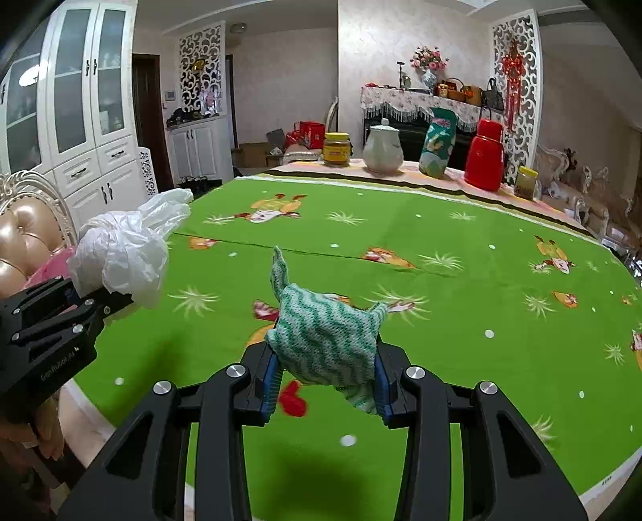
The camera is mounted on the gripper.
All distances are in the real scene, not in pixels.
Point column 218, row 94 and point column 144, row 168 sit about 1.74 m from each other.
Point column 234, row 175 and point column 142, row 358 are 3.53 m apart.
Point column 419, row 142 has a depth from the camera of 1.95 m.
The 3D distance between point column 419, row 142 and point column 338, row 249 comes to 2.13 m.
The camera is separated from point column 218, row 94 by 2.50 m.
